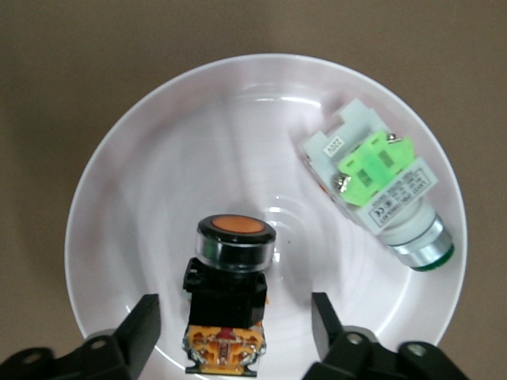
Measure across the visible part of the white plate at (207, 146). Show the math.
Real size ≈ 17.8 cm
Edges: (69, 217), (464, 217)
Size in the image = 464 - 69 = 395 px
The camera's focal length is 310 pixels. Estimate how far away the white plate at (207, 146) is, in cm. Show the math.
Distance from the camera = focal length * real size / size in the image = 310 * 17.8 / 395 = 14.0 cm
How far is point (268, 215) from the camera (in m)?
0.153
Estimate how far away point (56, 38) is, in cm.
13.5
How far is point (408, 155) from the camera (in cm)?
12.6
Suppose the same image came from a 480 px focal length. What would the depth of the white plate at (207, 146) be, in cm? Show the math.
Distance from the camera = focal length * real size / size in the image = 480 * 17.8 / 395 = 21.6 cm
